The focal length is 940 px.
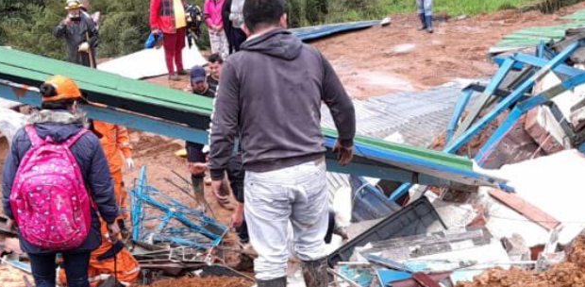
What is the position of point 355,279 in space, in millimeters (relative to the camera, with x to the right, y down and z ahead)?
(401, 872, 5987)

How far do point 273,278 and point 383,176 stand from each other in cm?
214

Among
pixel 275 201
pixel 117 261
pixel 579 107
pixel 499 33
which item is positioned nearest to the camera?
pixel 275 201

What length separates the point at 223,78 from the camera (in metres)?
4.19

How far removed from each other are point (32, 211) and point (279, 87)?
4.29 feet

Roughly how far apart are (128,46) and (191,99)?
1299 cm

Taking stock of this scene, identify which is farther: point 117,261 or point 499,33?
point 499,33

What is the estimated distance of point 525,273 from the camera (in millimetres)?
5950

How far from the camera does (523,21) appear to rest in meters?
17.1

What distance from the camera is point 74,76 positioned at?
609 cm

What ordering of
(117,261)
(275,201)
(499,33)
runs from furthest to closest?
(499,33), (117,261), (275,201)

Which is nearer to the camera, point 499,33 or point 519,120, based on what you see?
point 519,120

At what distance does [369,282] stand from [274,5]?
2376mm

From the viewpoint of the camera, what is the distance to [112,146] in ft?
24.0

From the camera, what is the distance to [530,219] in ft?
22.4

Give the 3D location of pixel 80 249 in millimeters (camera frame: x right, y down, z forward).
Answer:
(-1060, 531, 4678)

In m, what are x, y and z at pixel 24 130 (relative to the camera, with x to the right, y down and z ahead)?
(-1.30, -0.06, 4.57)

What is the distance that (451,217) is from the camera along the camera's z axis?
6933 millimetres

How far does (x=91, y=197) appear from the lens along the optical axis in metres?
4.65

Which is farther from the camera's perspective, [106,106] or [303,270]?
[106,106]

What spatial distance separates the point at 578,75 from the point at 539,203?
116 cm

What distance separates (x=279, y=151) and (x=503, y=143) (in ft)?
15.4

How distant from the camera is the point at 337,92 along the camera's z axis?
4.40 meters
